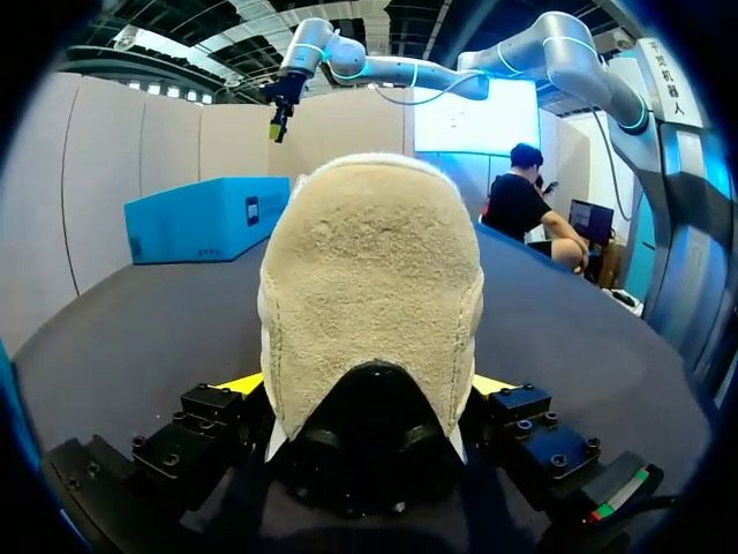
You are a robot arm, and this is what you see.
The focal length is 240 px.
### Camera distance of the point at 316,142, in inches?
85.8 in.

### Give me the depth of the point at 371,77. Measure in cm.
52.7 cm.

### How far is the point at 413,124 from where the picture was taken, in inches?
74.0 in.

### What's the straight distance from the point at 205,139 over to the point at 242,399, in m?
2.752 m.

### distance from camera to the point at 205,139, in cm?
174.7 cm.

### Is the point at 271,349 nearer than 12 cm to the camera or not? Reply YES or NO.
YES.

